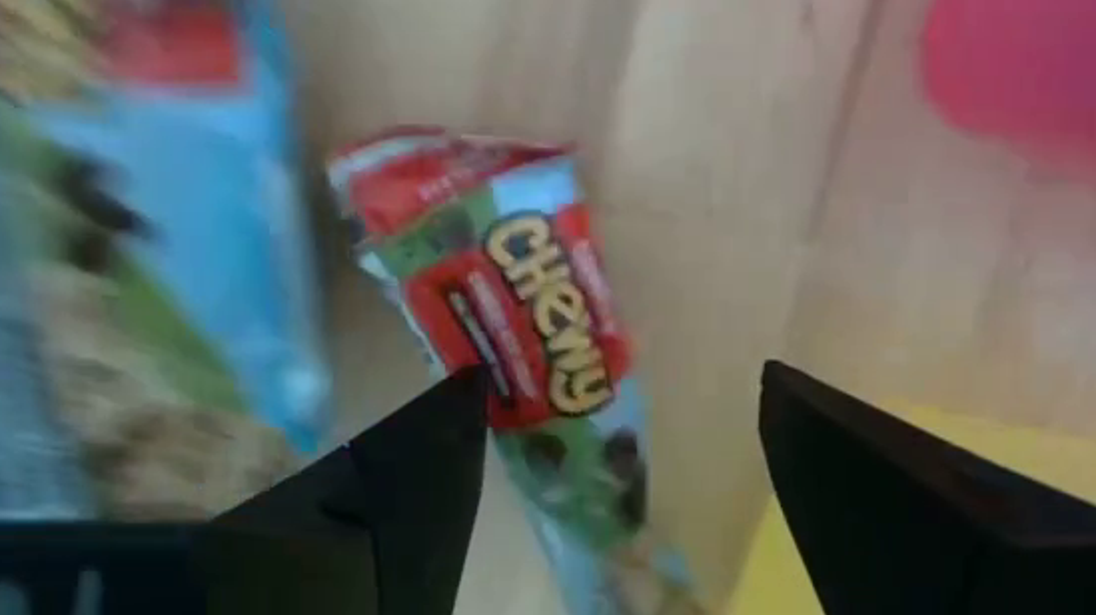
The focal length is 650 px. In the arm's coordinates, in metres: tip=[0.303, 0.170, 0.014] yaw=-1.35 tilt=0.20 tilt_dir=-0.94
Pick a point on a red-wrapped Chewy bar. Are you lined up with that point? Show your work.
Red-wrapped Chewy bar: at (528, 344)
Going straight down, the gripper lands at: (622, 388)
Gap right in the image ≈ -0.017 m
Gap up in the image ≈ 0.011 m
Image right, in the arm's axes = (cos(yaw), sin(yaw)) = (cos(-1.35), sin(-1.35)) = (0.219, -0.976)
Image up, in the arm's axes = (-sin(yaw), cos(yaw)) = (0.976, 0.219)
Move = gap right * image right + gap up * image up = -0.017 * (0.219, -0.976) + 0.011 * (0.976, 0.219) = (0.007, 0.019) m
Goal = tip + move = (0.303, 0.170) + (0.007, 0.019) = (0.310, 0.189) m
Distance to move = sqrt(0.007^2 + 0.019^2) = 0.02025 m
Lined up (within 0.02 m)? 0.02025 >= 0.02, so no
